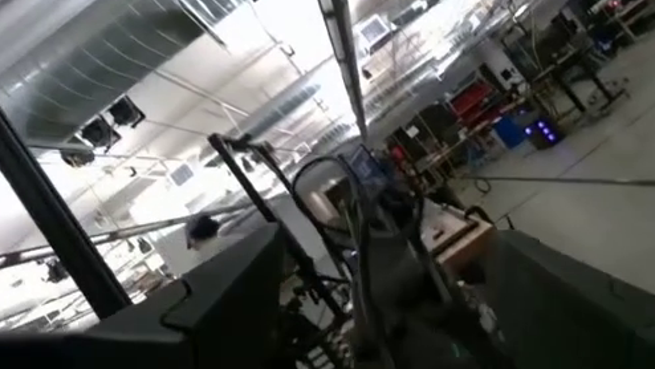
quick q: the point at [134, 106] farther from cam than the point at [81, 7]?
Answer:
Yes
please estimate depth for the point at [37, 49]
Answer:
Approximately 7.2 ft
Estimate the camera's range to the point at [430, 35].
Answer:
Approximately 16.7 ft
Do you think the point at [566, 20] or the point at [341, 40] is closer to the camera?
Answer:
The point at [341, 40]
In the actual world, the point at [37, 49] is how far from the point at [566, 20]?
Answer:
Approximately 17.5 ft
